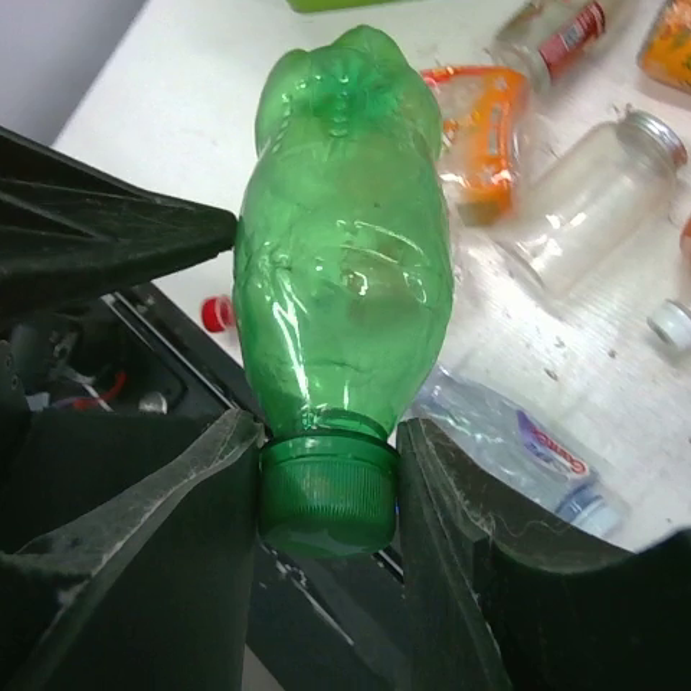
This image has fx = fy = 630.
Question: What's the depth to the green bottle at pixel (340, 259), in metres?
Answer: 0.144 metres.

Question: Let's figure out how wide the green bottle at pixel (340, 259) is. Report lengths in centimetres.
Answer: 5.5 centimetres.

